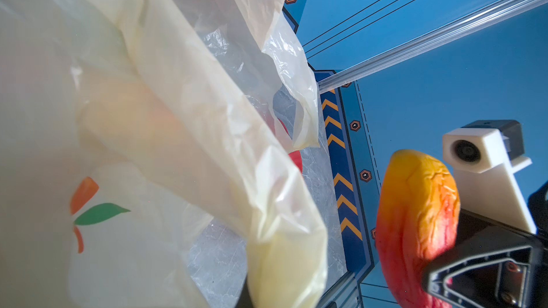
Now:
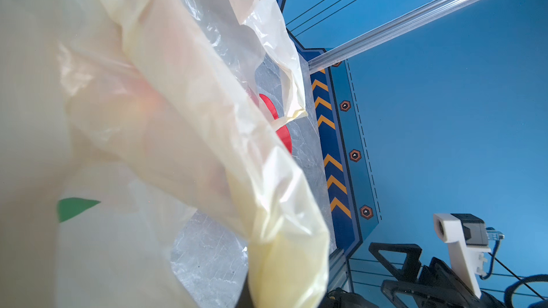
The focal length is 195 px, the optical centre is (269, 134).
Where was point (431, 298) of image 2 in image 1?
moved
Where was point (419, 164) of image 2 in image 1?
hidden
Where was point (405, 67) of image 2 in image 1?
[414, 89]
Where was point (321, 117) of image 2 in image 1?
[331, 136]
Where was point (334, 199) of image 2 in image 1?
[345, 219]
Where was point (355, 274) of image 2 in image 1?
[367, 300]
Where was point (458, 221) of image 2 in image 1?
moved
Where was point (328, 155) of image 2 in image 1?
[337, 174]
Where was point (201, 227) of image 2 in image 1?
[216, 244]
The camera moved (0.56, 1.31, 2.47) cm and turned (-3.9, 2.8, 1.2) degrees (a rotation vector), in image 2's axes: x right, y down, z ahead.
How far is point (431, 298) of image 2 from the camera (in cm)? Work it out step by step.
In image 1: it moved, so can't triangulate
Depth by eye: about 23.7 cm
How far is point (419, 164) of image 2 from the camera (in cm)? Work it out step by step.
In image 1: hidden, so can't triangulate
Depth by eye: about 64.7 cm
